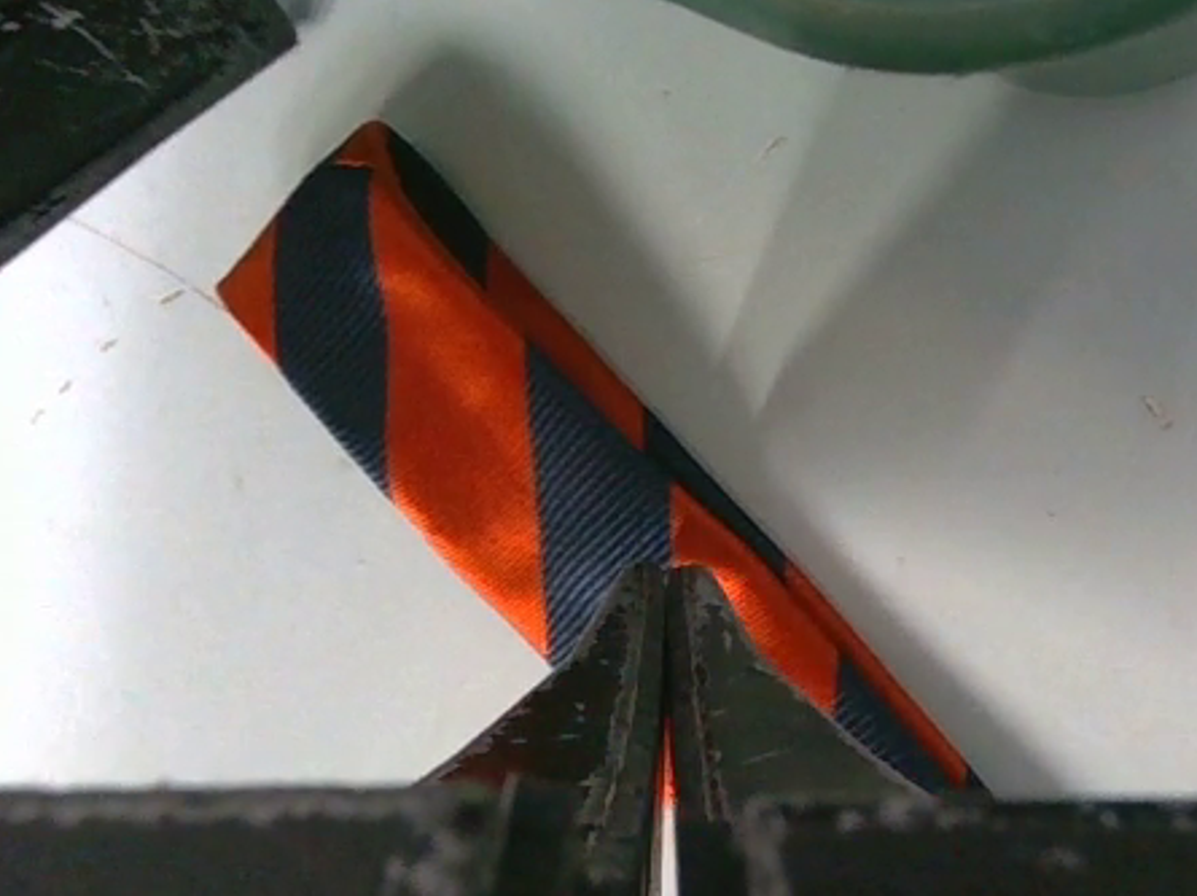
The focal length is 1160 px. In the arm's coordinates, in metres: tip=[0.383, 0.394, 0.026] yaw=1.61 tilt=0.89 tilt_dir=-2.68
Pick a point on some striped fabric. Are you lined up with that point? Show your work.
Striped fabric: pixel (512, 448)
Spot straight below the gripper: (721, 565)
Error right in the picture ≈ -0.022 m
Error up in the picture ≈ 0.018 m
Picture right, in the arm's axes = (cos(yaw), sin(yaw)) = (cos(1.61), sin(1.61)) = (-0.039, 0.999)
Picture up, in the arm's axes = (-sin(yaw), cos(yaw)) = (-0.999, -0.039)
Move = error right · picture right + error up · picture up = -0.022 · (-0.039, 0.999) + 0.018 · (-0.999, -0.039) = (-0.017, -0.023) m
New position = tip + move = (0.383, 0.394) + (-0.017, -0.023) = (0.366, 0.371) m
Distance to move = √((-0.017)² + (-0.023)²) = 0.029 m
Lined up (within 0.02 m)? 0.029 ≥ 0.02, so no
